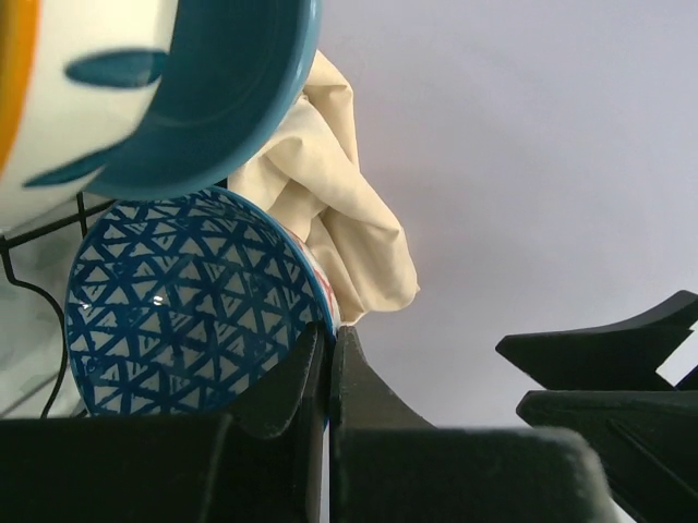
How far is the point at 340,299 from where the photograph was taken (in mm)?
349

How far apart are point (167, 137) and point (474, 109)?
0.335 meters

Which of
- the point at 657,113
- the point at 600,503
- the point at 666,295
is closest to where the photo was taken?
the point at 600,503

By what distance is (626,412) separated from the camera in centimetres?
17.8

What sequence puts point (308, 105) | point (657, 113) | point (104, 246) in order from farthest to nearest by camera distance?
point (657, 113)
point (308, 105)
point (104, 246)

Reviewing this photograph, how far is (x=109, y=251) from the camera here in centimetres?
16.3

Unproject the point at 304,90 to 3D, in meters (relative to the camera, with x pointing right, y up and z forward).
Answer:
(-0.041, 0.139, 0.338)

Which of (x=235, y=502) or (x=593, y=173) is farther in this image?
(x=593, y=173)

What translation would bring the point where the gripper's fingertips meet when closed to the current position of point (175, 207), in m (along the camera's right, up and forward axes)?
(-0.060, 0.046, 0.010)

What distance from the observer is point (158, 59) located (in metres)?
0.061

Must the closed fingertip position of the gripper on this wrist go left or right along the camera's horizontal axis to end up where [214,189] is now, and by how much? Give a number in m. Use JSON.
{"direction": "left", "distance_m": 0.039}

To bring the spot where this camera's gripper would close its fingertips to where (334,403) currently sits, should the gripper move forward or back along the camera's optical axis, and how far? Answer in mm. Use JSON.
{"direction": "back", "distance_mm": 66}

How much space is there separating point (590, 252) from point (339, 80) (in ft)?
0.979

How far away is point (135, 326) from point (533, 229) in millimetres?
375

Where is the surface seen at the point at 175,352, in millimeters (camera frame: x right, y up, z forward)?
(-75, -36, 176)

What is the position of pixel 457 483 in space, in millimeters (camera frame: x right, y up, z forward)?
(7, -16, 31)

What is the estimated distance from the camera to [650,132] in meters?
0.383

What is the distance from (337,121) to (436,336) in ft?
0.851

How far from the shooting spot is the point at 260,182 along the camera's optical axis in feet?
0.782

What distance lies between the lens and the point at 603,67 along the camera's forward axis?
1.222 feet

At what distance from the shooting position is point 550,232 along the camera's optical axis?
425mm

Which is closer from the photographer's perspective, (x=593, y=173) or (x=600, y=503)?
(x=600, y=503)

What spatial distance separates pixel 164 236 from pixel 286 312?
5.7cm

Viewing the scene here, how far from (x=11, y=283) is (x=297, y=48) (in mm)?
154

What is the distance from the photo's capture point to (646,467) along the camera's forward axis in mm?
177

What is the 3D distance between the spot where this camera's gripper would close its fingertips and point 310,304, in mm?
16

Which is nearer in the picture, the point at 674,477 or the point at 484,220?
the point at 674,477
